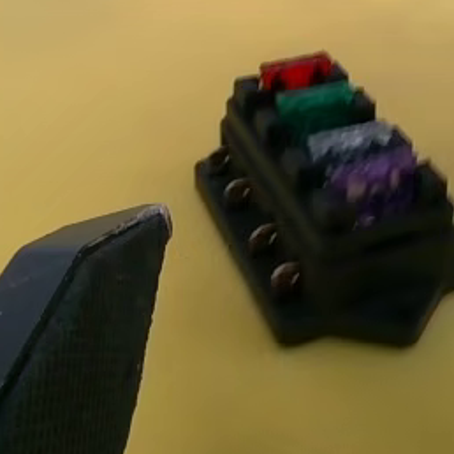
Sweeping the pinkish-purple fuse near (373,183) farther from the red fuse near (296,73): fingers go on which side of the pinkish-purple fuse near (373,183), left or right, in the camera view?
(A) left
(B) right
=> A
Once the picture is given a quarter turn to the left, is the red fuse near (296,73) positioned higher or lower than the pinkish-purple fuse near (373,183)?
(A) higher
(B) lower
=> B
